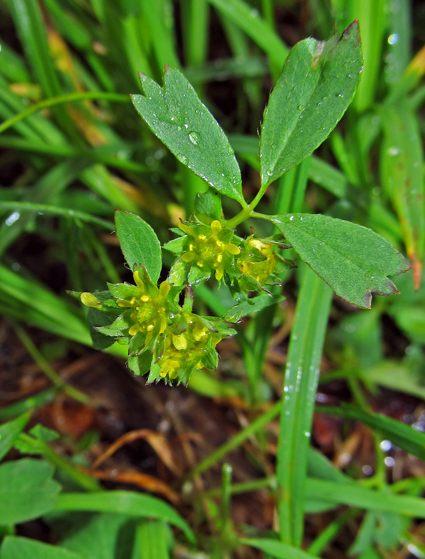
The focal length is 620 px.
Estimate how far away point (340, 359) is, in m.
0.10
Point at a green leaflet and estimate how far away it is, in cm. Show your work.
Location: (308, 100)
Opposite edges: (261, 181), (355, 21)
Span in pixels = √((355 − 261)² + (181 − 21)²) = 186 px
True span ≈ 1.7 cm
Depth = focal length × true span ÷ span in pixels = 620 × 1.7 ÷ 186 = 5.7 cm
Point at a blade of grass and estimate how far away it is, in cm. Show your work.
Location: (300, 402)
Opposite edges: (285, 541), (312, 272)
Span in pixels = √((312 − 285)² + (541 − 272)²) = 270 px
True span ≈ 3.3 cm
Depth = focal length × true span ÷ span in pixels = 620 × 3.3 ÷ 270 = 7.6 cm
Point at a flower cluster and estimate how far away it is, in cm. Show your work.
Location: (158, 328)
Opposite edges: (74, 294), (216, 363)
Span in pixels = √((216 − 74)² + (363 − 294)²) = 158 px
True span ≈ 1.4 cm
Depth = focal length × true span ÷ span in pixels = 620 × 1.4 ÷ 158 = 5.5 cm
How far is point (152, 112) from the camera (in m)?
0.05
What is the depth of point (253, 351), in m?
0.08
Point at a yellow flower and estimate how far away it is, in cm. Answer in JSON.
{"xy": [147, 308], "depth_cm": 5.3}
